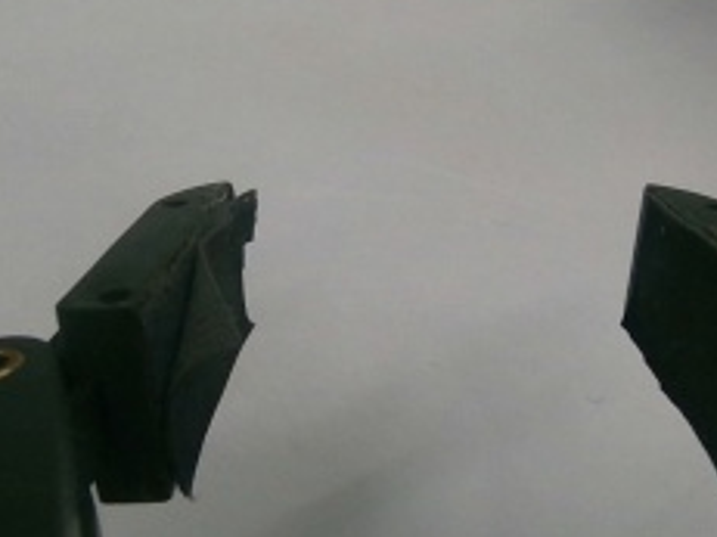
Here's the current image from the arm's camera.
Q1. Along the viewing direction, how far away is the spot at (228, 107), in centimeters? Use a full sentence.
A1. The estimated depth of the spot at (228, 107) from the camera is 20.1cm.

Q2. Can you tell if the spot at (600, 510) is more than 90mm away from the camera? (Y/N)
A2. Y

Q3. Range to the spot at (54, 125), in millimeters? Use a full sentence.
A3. In camera coordinates, the spot at (54, 125) has a depth of 187mm.

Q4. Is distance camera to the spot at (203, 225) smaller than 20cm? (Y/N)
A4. Y

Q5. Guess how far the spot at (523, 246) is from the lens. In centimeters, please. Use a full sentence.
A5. The distance from the camera to the spot at (523, 246) is 17.8cm.

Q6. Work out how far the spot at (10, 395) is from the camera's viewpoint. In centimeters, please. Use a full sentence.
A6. The spot at (10, 395) sits 7.0cm from the camera.

